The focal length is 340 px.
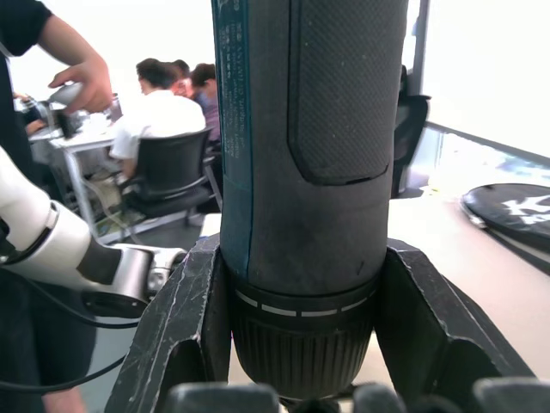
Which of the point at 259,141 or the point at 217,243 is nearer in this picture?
the point at 259,141

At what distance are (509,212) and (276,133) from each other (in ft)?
2.380

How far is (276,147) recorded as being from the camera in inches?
2.42

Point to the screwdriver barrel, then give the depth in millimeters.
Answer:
(309, 173), 62 millimeters

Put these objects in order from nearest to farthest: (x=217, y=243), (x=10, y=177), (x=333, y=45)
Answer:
(x=333, y=45) < (x=217, y=243) < (x=10, y=177)

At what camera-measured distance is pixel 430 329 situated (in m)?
0.061

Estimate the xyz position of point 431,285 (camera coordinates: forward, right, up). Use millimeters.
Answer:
(66, 30, -16)

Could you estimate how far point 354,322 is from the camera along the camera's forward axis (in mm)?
76

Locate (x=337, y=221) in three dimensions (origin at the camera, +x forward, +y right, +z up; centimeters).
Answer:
(6.5, 1.2, -0.4)

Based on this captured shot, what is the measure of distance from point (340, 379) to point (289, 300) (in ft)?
0.099

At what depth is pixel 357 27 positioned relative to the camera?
0.186 feet

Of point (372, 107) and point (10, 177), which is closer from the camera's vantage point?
point (372, 107)

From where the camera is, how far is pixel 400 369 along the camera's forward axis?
0.072m

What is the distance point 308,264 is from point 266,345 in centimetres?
2.4

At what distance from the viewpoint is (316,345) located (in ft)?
0.245

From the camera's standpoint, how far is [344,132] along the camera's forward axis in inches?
2.40

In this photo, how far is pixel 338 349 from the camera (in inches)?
3.04
